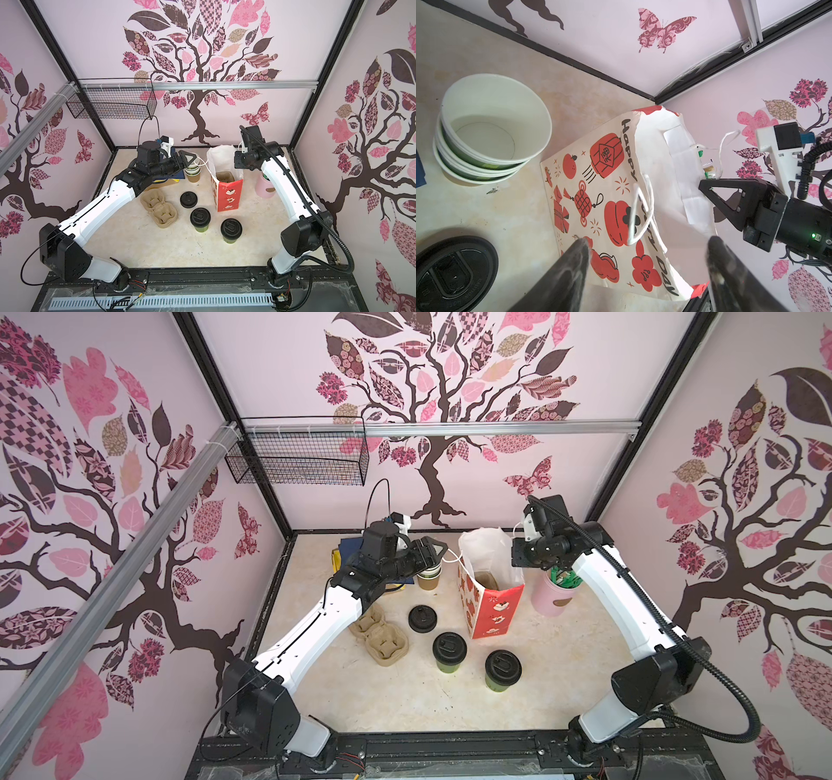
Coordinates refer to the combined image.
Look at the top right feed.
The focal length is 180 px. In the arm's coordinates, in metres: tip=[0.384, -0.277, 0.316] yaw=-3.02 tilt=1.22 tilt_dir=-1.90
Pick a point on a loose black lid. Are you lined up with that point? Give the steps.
Loose black lid: pixel (445, 273)
Where the gripper would land, going straight down: (491, 259)
Offset right in the picture: about -0.039 m
Offset up in the picture: about -0.014 m
Picture right, in the arm's axes = (cos(yaw), sin(yaw)) = (cos(-3.02), sin(-3.02)) = (-0.993, -0.121)
Picture up, in the arm's axes = (-sin(yaw), cos(yaw)) = (0.121, -0.993)
Move = offset right * picture right + offset up * picture up = -0.039 * (-0.993, -0.121) + (-0.014) * (0.121, -0.993) = (0.037, 0.019) m
New position = tip + move = (0.384, -0.277) + (0.037, 0.019) = (0.421, -0.258) m
Length of the move = sqrt(0.037^2 + 0.019^2) = 0.042 m
Lined up (within 0.02 m)? 0.042 >= 0.02, so no
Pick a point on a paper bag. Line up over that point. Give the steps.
Paper bag: pixel (606, 199)
Where the gripper would land, going straight down: (491, 259)
Offset right in the picture: about 0.059 m
Offset up in the picture: about 0.058 m
Picture right, in the arm's axes = (cos(yaw), sin(yaw)) = (cos(-3.02), sin(-3.02)) = (-0.993, -0.121)
Picture up, in the arm's axes = (-sin(yaw), cos(yaw)) = (0.121, -0.993)
Move = offset right * picture right + offset up * picture up = 0.059 * (-0.993, -0.121) + 0.058 * (0.121, -0.993) = (-0.052, -0.065) m
New position = tip + move = (0.384, -0.277) + (-0.052, -0.065) = (0.332, -0.342) m
Length of the move = sqrt((-0.052)^2 + (-0.065)^2) = 0.083 m
Lined up before moving (within 0.02 m)? 0.083 >= 0.02, so no
